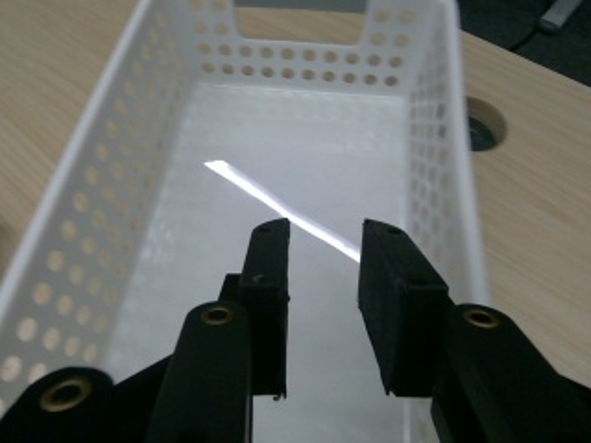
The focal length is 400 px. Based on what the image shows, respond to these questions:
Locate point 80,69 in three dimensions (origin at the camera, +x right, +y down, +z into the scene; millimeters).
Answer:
(-165, -117, 301)

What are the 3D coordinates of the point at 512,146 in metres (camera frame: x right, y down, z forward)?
(0.141, -0.049, 0.264)

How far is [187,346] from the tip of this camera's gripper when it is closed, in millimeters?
57

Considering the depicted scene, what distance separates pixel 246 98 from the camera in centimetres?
28.6

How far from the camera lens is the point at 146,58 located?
0.726 ft

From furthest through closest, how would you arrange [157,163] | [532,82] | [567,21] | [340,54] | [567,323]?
[567,21]
[532,82]
[340,54]
[157,163]
[567,323]

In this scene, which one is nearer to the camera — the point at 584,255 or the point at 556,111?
the point at 584,255

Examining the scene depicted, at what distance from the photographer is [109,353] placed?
203 mm

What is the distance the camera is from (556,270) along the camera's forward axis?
224mm

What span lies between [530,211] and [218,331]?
23.5 centimetres

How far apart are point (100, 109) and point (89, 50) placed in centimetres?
17.1

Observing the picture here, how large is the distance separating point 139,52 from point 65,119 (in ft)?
0.341

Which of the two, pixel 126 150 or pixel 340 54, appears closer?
pixel 126 150

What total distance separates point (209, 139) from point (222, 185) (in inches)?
1.54

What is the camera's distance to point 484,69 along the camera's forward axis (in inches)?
11.76

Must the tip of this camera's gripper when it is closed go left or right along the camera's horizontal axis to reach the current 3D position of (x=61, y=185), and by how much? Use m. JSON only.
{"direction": "left", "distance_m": 0.102}

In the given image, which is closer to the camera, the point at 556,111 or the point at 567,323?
the point at 567,323

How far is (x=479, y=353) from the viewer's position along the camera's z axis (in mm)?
60

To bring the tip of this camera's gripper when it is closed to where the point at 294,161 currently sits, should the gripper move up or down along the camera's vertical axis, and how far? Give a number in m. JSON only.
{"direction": "up", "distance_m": 0.045}

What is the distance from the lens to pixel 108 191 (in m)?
0.195

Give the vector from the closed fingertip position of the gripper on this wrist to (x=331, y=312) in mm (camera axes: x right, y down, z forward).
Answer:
(13, 42, 100)

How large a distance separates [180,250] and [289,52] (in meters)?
0.149

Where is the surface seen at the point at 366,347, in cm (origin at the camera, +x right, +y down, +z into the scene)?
(3.6, 6.4, 20.4)

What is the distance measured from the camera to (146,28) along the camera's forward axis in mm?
219

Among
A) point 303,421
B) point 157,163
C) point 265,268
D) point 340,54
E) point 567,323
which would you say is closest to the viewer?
point 265,268

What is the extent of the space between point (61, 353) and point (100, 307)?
2.9 centimetres

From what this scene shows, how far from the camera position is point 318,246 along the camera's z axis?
231 mm
